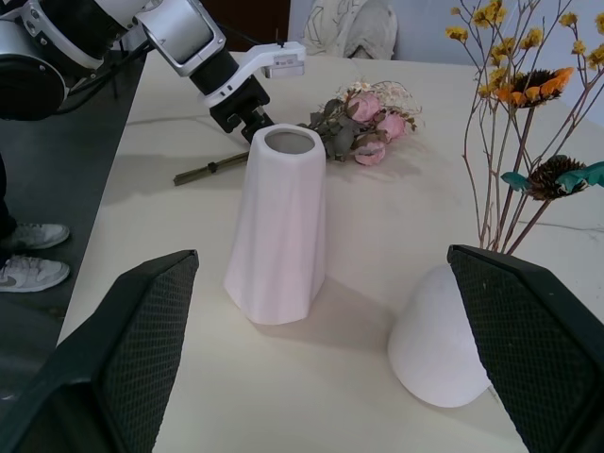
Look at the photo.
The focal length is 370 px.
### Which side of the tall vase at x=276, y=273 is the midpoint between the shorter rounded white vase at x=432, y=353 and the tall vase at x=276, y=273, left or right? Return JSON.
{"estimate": "right"}

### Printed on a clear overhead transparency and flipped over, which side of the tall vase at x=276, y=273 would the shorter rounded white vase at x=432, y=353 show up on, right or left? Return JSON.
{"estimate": "left"}

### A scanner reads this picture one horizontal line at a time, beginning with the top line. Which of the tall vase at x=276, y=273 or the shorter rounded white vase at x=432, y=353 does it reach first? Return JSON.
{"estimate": "the tall vase"}

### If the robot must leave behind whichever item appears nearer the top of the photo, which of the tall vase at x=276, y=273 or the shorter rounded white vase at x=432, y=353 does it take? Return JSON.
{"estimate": "the shorter rounded white vase"}

